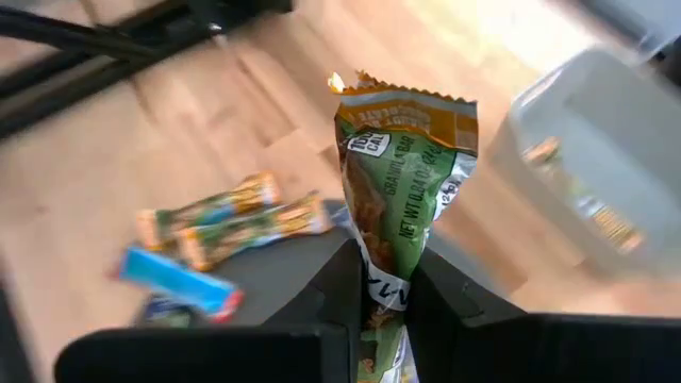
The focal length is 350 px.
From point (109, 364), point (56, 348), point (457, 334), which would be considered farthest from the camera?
point (56, 348)

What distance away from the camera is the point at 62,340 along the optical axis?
1.005 ft

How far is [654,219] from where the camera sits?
0.35 meters

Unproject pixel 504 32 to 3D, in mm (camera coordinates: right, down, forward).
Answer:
(207, -208, 443)

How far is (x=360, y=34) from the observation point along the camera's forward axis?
44.2 cm

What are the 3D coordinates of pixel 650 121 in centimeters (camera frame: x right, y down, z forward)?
(30.0, -7.0, 33.5)

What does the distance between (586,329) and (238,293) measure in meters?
0.32

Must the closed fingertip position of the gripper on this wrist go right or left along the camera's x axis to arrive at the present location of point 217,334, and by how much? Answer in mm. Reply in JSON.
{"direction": "left", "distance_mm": 23}

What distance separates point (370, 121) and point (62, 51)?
19.51 inches

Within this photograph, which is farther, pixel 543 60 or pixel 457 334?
pixel 543 60

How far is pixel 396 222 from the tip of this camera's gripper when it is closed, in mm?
30

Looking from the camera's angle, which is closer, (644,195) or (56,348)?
(56,348)

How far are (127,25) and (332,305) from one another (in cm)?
49.9

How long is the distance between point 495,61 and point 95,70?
48.2cm

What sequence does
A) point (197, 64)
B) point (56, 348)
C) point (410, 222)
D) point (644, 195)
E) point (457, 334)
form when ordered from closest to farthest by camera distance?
point (457, 334) → point (410, 222) → point (56, 348) → point (644, 195) → point (197, 64)

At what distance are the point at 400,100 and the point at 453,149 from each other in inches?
0.70

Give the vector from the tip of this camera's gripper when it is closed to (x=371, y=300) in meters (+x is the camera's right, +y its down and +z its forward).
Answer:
(-0.004, 0.008, -0.025)

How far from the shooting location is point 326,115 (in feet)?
1.29

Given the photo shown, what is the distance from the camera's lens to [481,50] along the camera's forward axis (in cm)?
43.1

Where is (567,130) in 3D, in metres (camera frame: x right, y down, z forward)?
(0.250, -0.071, 0.385)

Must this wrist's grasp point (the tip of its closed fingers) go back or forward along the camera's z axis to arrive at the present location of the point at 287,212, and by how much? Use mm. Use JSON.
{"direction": "forward", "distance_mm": 224}

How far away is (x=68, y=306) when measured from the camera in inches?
12.49

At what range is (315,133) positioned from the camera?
0.39 metres

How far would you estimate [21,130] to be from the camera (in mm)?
390

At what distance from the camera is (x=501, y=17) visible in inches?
17.83

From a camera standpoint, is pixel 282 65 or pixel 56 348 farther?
pixel 282 65

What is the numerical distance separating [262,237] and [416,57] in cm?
28.6
